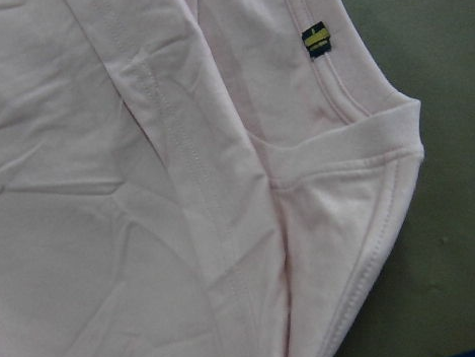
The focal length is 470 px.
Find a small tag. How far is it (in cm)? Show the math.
Position in the image: (315, 40)
Edge pixels: (311, 27), (324, 53)
Span in the image = sqrt((324 - 311)**2 + (53 - 27)**2) = 29 px
Physical span ~ 1.5 cm
Depth = focal length * physical span / span in the image = 470 * 1.5 / 29 = 24.3 cm
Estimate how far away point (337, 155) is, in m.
0.222
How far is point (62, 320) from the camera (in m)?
0.265
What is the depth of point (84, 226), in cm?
25.9
